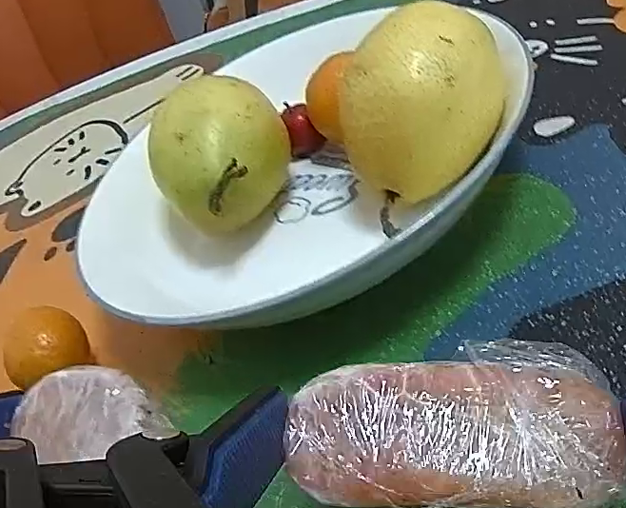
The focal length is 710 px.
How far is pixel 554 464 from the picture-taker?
12.0 cm

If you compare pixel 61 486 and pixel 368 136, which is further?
pixel 368 136

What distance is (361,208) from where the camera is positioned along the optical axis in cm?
28.8

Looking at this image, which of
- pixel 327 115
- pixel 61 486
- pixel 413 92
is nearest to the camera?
pixel 61 486

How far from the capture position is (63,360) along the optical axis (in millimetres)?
276

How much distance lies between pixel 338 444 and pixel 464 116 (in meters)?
0.149

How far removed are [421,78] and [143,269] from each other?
0.139m

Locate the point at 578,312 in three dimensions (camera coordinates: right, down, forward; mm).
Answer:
(83, 19, 211)

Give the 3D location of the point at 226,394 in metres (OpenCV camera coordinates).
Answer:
(-0.032, 0.050, 0.254)

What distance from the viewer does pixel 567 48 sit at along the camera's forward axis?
0.327 m

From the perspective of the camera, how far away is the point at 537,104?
30.2 centimetres

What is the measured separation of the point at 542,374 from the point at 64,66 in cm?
117.2

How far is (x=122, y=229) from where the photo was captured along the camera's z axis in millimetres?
313

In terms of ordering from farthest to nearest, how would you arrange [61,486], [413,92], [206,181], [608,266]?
[206,181] → [413,92] → [608,266] → [61,486]

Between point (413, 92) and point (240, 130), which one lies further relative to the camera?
point (240, 130)

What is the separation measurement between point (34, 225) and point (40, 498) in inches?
15.39

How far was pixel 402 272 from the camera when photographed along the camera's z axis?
0.260m

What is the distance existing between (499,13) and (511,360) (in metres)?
0.298

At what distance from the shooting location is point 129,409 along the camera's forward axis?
213 millimetres

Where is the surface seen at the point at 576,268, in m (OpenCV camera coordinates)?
(0.087, 0.005, 0.224)

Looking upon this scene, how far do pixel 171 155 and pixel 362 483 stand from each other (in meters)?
0.189

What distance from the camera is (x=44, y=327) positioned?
278mm

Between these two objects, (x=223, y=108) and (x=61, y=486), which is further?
(x=223, y=108)
